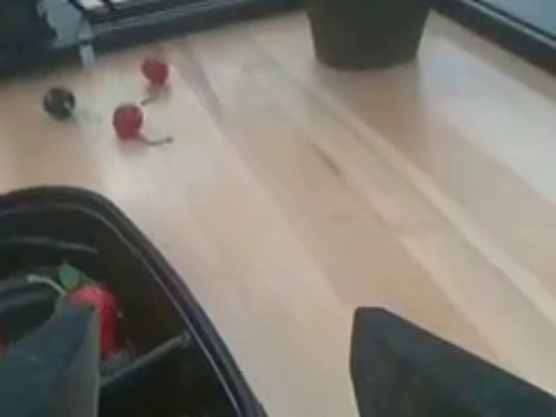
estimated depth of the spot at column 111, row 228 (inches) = 13.9
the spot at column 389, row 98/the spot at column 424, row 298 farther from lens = spot at column 389, row 98
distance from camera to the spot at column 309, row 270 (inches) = 15.5
